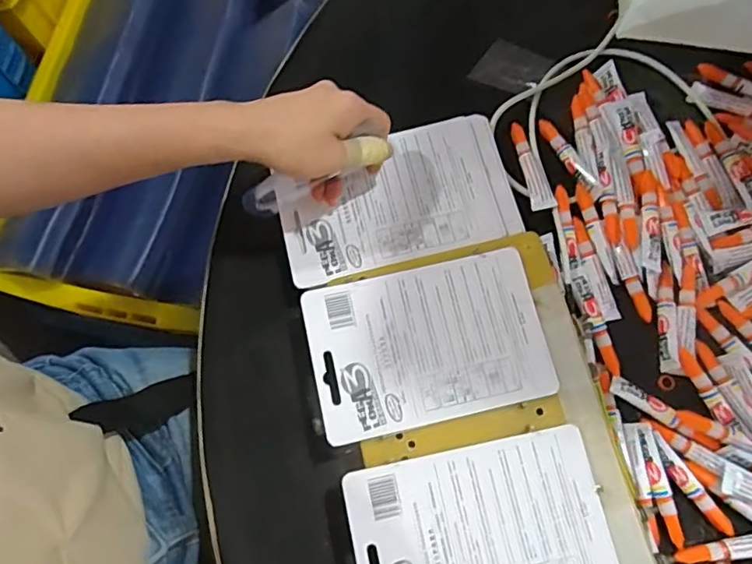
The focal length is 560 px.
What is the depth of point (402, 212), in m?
0.437
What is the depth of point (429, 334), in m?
0.400
